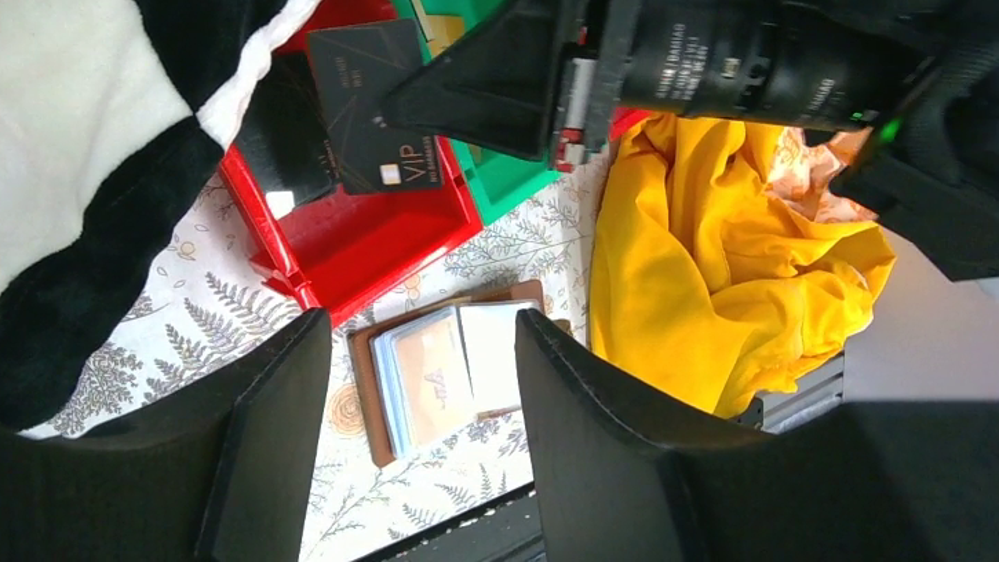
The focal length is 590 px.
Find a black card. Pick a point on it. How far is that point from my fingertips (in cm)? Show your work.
Where the fingertips would meet: at (425, 312), depth ~ 14.9 cm
Black card: at (364, 55), depth ~ 28.8 cm
Ahead = object depth - fingertip depth = 28.8 - 14.9 = 13.9 cm
Right of the fingertips ~ -3.2 cm
Down from the fingertips ~ -10.7 cm
Straight-line distance = sqrt(ahead**2 + right**2 + down**2) = sqrt(13.9**2 + (-3.2)**2 + (-10.7)**2) = 17.8 cm
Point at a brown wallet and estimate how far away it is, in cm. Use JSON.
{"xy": [522, 292], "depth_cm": 46.0}
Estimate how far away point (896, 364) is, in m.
0.75
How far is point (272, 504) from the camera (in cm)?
9.2
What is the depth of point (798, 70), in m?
0.22
